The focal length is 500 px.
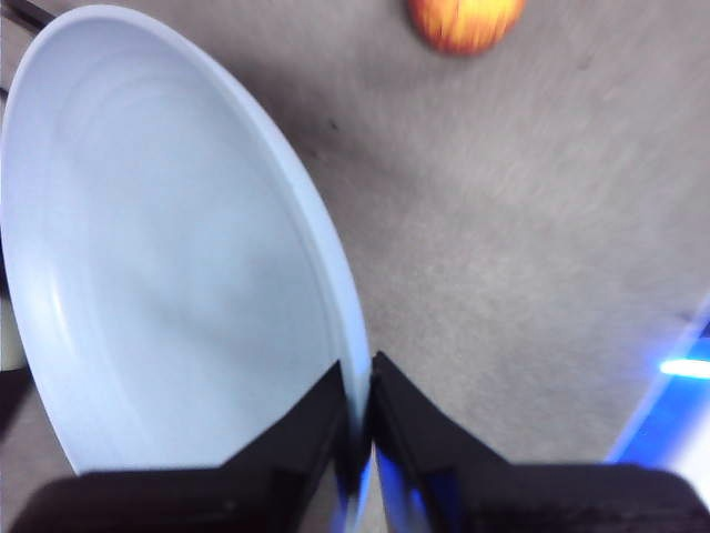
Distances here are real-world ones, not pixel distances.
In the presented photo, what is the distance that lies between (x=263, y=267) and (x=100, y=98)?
0.085 metres

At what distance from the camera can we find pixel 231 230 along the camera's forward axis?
0.558ft

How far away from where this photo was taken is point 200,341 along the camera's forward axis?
0.650 feet

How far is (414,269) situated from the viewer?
1.091ft

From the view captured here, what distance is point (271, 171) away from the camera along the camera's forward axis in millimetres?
113

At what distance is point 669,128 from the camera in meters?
0.306

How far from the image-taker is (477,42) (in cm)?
29.5

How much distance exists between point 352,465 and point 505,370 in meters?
0.226

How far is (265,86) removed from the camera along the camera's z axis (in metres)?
0.371

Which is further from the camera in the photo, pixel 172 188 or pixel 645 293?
pixel 645 293

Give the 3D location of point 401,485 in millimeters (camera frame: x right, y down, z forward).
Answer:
(6, 37, 86)

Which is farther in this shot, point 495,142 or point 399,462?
point 495,142

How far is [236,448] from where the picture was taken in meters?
0.186

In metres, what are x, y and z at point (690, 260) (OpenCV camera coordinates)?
(0.192, -0.004, 0.297)

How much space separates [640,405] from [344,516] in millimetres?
254

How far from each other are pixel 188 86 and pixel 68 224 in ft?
0.339

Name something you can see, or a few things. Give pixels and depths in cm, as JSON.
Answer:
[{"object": "plate", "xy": [165, 255], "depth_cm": 19.8}]

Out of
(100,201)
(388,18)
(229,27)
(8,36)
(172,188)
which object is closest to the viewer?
(172,188)
